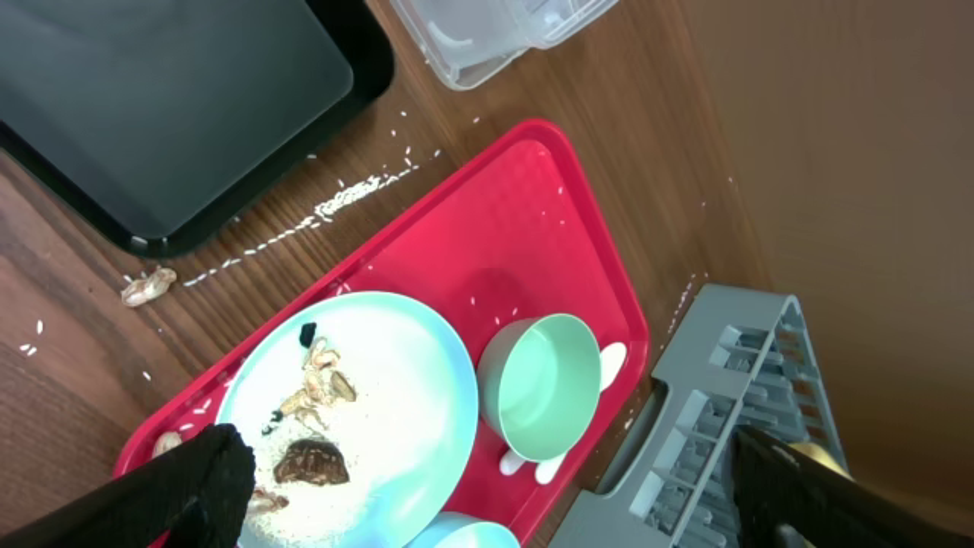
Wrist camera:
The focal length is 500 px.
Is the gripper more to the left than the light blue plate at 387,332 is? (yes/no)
no
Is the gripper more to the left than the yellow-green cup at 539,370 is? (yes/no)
yes
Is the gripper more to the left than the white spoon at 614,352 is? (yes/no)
yes
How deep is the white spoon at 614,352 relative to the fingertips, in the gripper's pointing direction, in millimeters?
343 millimeters
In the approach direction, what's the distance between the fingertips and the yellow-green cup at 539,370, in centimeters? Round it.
28 centimeters
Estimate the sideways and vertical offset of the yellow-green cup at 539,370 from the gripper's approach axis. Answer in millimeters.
right 45 millimeters; down 192 millimeters
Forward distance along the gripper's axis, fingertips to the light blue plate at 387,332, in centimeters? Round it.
22 centimeters
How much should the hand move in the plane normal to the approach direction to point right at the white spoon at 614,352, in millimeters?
right 128 millimeters; down 217 millimeters
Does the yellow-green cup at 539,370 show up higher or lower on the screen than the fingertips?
higher
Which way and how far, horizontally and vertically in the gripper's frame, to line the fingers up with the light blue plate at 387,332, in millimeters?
left 69 millimeters; down 113 millimeters
